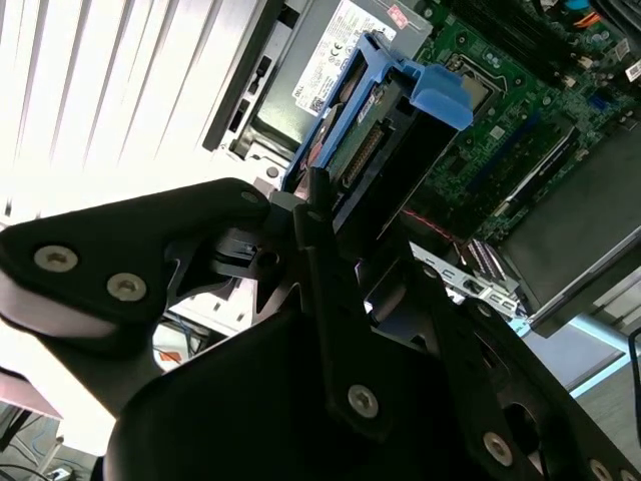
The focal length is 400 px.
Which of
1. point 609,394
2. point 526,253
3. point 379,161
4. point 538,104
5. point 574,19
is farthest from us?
point 609,394

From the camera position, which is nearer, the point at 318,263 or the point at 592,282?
the point at 318,263

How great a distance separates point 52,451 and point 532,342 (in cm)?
261.7

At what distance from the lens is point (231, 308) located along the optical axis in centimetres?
61.3

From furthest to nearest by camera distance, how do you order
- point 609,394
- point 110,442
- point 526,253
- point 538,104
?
1. point 609,394
2. point 526,253
3. point 538,104
4. point 110,442

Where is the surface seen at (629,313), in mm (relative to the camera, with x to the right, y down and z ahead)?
(452, 109, 571)

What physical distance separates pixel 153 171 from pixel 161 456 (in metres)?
0.502

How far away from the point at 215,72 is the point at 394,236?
37.6cm

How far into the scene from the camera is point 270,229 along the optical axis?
0.113 meters

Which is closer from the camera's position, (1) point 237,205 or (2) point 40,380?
(2) point 40,380

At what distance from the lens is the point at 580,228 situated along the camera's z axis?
396 millimetres

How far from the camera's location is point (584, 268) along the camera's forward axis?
361mm

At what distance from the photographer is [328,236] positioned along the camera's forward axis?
11.0 centimetres

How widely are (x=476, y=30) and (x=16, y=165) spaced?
57.3 centimetres

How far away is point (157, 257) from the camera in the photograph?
7.8 cm

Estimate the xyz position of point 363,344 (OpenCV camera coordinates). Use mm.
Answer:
(9, 21, 78)

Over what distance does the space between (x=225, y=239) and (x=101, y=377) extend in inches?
1.91

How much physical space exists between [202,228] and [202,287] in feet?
0.063

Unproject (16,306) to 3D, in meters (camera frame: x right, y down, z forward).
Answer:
(-0.050, 0.011, 0.064)

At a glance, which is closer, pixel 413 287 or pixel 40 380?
pixel 40 380

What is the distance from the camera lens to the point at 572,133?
1.190ft

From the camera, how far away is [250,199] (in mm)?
112

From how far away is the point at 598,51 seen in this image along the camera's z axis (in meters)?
0.382
